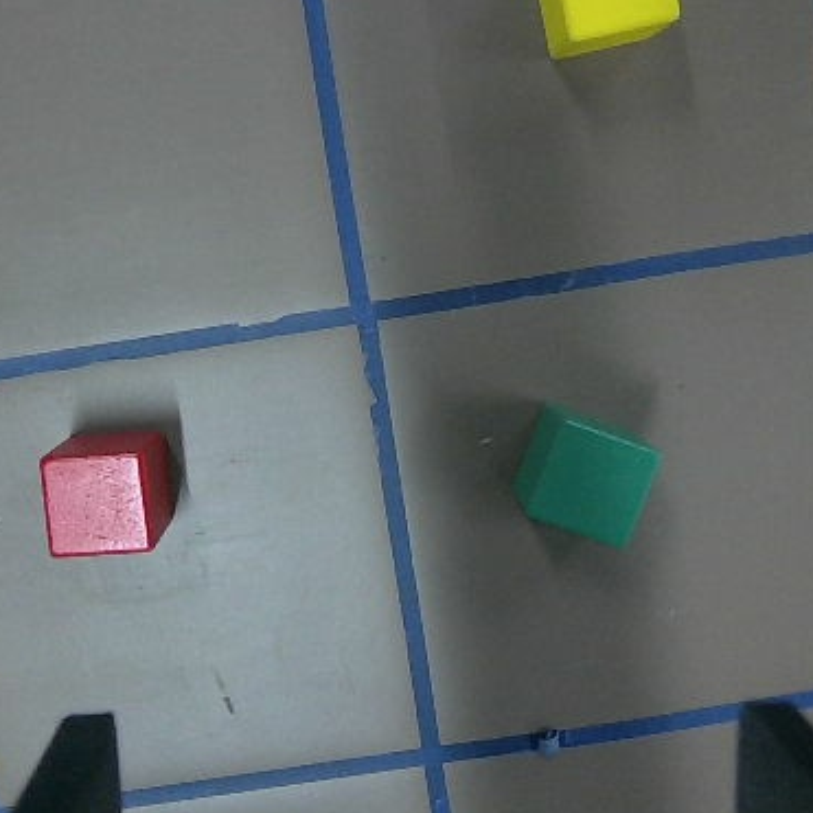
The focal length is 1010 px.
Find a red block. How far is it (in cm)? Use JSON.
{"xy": [108, 491], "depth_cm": 46.5}
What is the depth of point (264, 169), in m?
0.498
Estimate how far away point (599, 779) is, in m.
0.539
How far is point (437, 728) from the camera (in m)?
0.536
